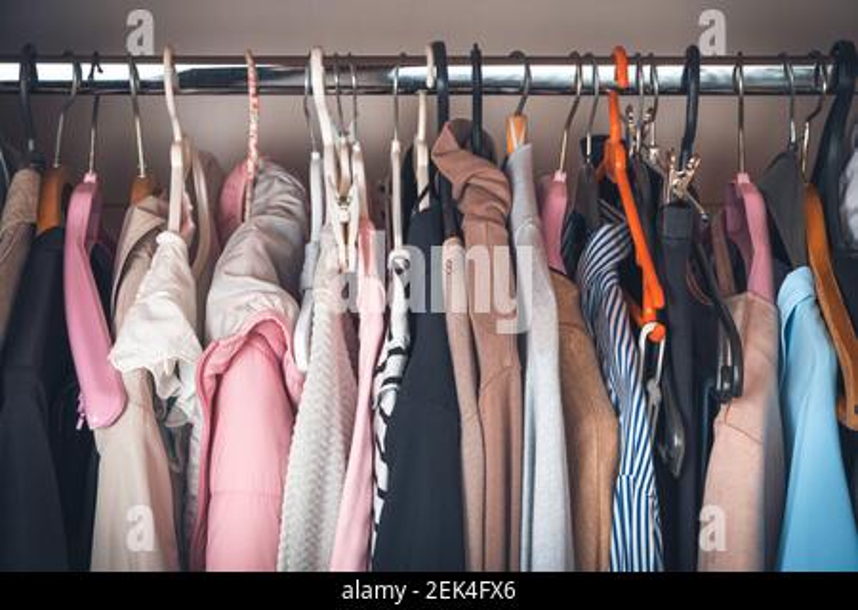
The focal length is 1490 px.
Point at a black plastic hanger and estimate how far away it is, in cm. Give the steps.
Position in the image: (698, 254)
Edges: (687, 48), (729, 399)
Size in the image = √((729 − 687)² + (399 − 48)²) = 354 px
Physical size ≈ 28.2 cm
Depth = focal length × physical size / size in the image = 1490 × 28.2 / 354 = 118.7 cm
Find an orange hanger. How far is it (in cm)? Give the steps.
Position in the image: (628, 203)
Edges: (616, 50), (654, 340)
Size in the image = √((654 − 616)² + (340 − 50)²) = 292 px
Physical size ≈ 25.0 cm
Depth = focal length × physical size / size in the image = 1490 × 25.0 / 292 = 127.6 cm
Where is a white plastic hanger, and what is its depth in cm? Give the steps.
Position in the image: (334, 168)
Edges: (313, 48), (349, 267)
Size in the image = √((349 − 313)² + (267 − 48)²) = 222 px
Physical size ≈ 18.8 cm
Depth = focal length × physical size / size in the image = 1490 × 18.8 / 222 = 126.2 cm
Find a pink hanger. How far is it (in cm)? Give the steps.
Position in the image: (86, 296)
Edges: (94, 56), (98, 426)
Size in the image = √((98 − 94)² + (426 − 56)²) = 370 px
Physical size ≈ 30.2 cm
Depth = focal length × physical size / size in the image = 1490 × 30.2 / 370 = 121.6 cm
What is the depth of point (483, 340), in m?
1.189
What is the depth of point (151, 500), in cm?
118.9
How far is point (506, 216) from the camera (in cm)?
124.6
